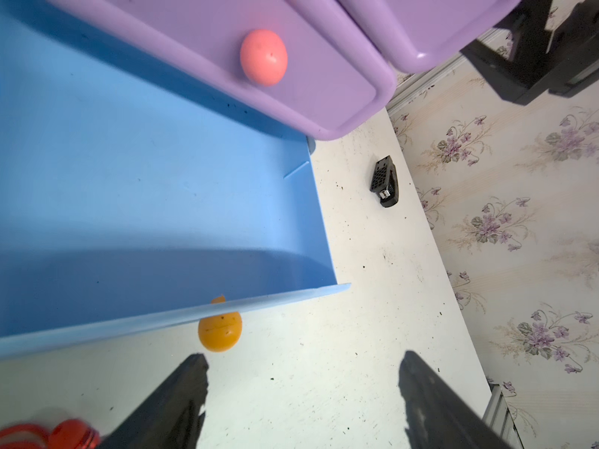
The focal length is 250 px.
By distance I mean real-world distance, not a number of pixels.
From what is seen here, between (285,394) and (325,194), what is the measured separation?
0.221 meters

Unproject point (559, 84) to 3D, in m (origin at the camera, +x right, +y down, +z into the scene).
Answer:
(0.177, -0.089, 0.166)

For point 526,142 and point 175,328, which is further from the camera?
point 526,142

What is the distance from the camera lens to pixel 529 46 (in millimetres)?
173

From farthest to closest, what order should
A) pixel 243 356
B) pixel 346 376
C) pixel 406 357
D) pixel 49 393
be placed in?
pixel 346 376
pixel 243 356
pixel 49 393
pixel 406 357

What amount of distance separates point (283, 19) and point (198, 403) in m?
0.158

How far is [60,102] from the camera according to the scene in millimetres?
143

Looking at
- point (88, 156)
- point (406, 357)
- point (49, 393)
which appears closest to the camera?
point (406, 357)

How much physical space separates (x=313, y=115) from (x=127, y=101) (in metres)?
0.125

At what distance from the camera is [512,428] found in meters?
0.522

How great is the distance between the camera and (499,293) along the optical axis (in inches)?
22.59

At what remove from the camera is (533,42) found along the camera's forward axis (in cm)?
17.3

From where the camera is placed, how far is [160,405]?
6.9cm

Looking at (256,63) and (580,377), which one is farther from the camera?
(580,377)

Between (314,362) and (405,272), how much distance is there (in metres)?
0.264

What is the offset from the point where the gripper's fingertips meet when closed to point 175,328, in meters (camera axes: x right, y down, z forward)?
(-0.079, 0.012, 0.065)

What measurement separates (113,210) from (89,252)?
2.5 centimetres

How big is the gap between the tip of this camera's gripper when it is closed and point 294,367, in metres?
0.133

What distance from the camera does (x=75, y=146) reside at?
14.2 centimetres

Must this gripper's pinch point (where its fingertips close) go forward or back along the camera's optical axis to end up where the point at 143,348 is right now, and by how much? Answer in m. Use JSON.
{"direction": "forward", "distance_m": 0.051}

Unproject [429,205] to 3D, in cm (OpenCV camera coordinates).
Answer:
(36.3, -4.8, 69.2)

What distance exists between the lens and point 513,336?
0.552 m

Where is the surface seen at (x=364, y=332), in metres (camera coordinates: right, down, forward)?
(0.076, 0.119, 0.295)

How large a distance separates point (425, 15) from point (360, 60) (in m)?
0.037

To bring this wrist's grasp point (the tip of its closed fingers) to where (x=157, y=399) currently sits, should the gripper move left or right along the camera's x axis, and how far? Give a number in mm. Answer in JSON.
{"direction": "left", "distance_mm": 42}

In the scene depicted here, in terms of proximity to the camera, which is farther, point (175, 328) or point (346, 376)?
point (346, 376)

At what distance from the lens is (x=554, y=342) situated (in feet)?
1.665
